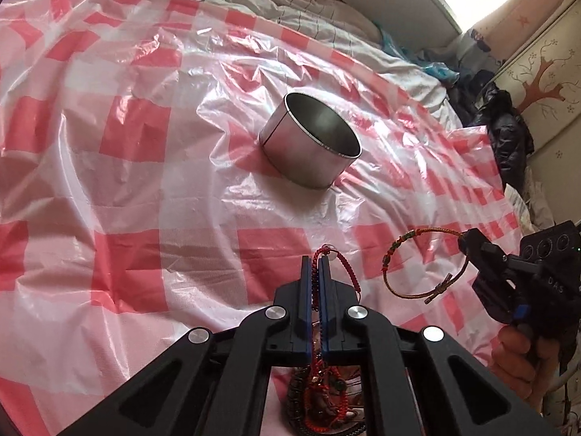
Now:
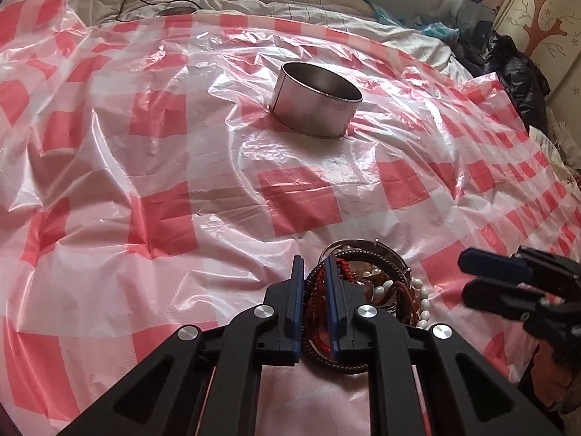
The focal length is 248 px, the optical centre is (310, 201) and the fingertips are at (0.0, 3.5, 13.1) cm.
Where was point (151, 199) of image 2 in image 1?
[117, 239]
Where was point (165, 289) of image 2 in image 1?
[134, 352]
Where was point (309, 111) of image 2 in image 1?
[302, 156]
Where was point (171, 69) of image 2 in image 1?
[160, 69]
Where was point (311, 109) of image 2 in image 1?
[305, 155]
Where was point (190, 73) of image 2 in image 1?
[180, 81]
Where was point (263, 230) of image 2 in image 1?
[236, 297]
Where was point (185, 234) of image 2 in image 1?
[154, 292]
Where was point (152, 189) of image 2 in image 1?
[119, 228]
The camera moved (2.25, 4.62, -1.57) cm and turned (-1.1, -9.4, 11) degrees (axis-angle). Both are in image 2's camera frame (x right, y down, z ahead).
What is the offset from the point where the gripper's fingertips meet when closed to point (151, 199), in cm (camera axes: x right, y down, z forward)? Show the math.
Match in image 1: (117, 239)
Lens distortion: too large to triangulate
Depth by eye ≈ 15.8 cm
Right of the camera ≈ -11.9 cm
Down from the camera ≈ -0.2 cm
From the fingertips = (right, down, depth) - fingertips = (-11.9, -0.2, 15.8) - (0.0, 3.5, 13.1) = (-11.9, -3.7, 2.7) cm
Between the fingers? no
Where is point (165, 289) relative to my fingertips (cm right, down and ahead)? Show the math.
Match in image 1: (134, 352)
Lens distortion: too large to triangulate
Depth by eye ≈ 12.0 cm
Right of the camera ≈ -8.4 cm
Down from the camera ≈ 5.1 cm
From the fingertips = (right, down, depth) - fingertips = (-8.4, 5.1, 12.0) - (0.0, 3.5, 13.1) = (-8.4, 1.6, -1.1) cm
Between the fingers? no
